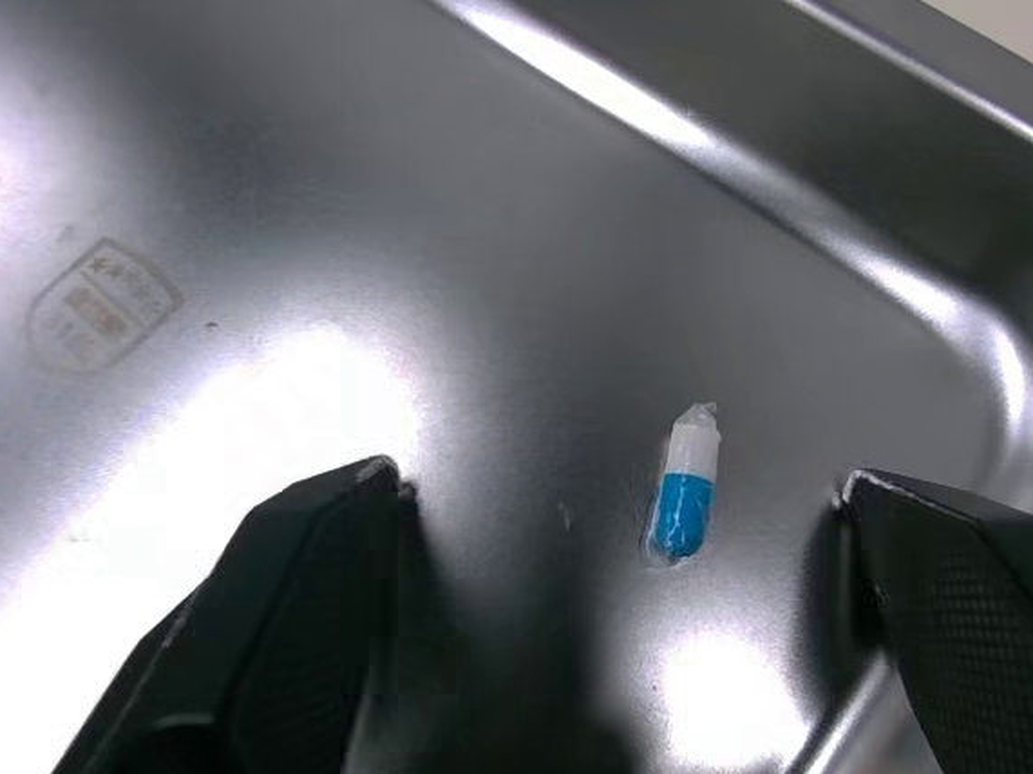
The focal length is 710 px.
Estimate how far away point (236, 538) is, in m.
0.069
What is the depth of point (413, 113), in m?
0.126
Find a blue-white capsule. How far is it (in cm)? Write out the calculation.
Position in the image: (690, 465)
Endpoints: (672, 560), (703, 405)
Span in the image = sqrt((703 - 672)^2 + (560 - 405)^2) = 158 px
Physical span ≈ 2.5 cm
Depth = focal length * physical span / span in the image = 710 * 2.5 / 158 = 11.2 cm
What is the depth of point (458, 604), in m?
0.101
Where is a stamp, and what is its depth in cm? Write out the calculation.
Position in the image: (111, 299)
Endpoints: (41, 362), (149, 264)
Span in the image = sqrt((149 - 41)^2 + (362 - 264)^2) = 146 px
Physical span ≈ 2.3 cm
Depth = focal length * physical span / span in the image = 710 * 2.3 / 146 = 11.2 cm
